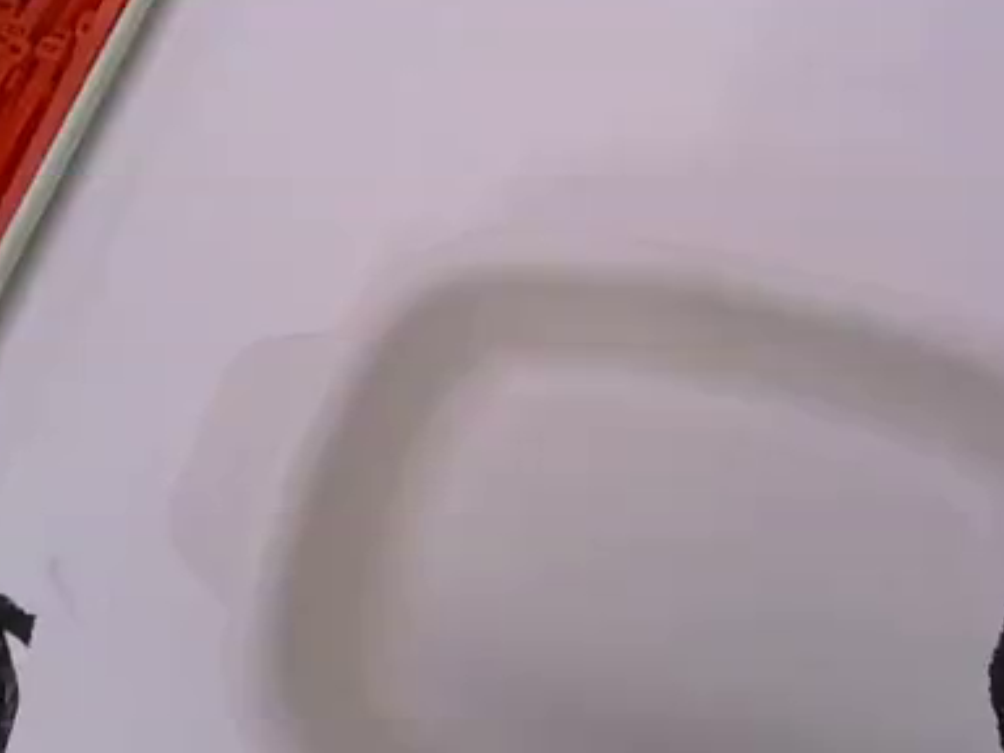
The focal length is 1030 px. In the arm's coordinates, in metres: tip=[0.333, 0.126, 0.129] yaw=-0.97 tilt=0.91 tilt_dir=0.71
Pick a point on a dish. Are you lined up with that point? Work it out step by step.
Dish: at (712, 524)
Spot straight below the gripper: (610, 718)
Gap right in the picture ≈ 0.027 m
Gap up in the picture ≈ 0.045 m
Picture right, in the arm's axes = (cos(yaw), sin(yaw)) = (cos(-0.97), sin(-0.97)) = (0.565, -0.825)
Picture up, in the arm's axes = (-sin(yaw), cos(yaw)) = (0.825, 0.565)
Move = gap right * picture right + gap up * picture up = 0.027 * (0.565, -0.825) + 0.045 * (0.825, 0.565) = (0.052, 0.003) m
Target = tip + move = (0.333, 0.126) + (0.052, 0.003) = (0.385, 0.129) m
Length of the move = sqrt(0.052^2 + 0.003^2) = 0.052 m
Lined up (within 0.02 m)? 0.052 >= 0.02, so no
